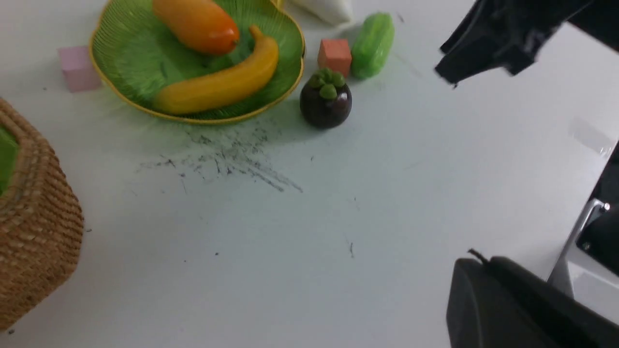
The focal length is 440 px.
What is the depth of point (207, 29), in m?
0.48
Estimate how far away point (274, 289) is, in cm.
39.8
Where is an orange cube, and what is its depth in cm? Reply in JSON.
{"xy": [334, 54], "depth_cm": 52.5}
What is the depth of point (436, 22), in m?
0.65
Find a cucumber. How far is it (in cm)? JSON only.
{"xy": [373, 45], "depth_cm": 53.5}
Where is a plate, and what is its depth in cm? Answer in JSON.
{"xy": [142, 61], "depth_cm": 50.3}
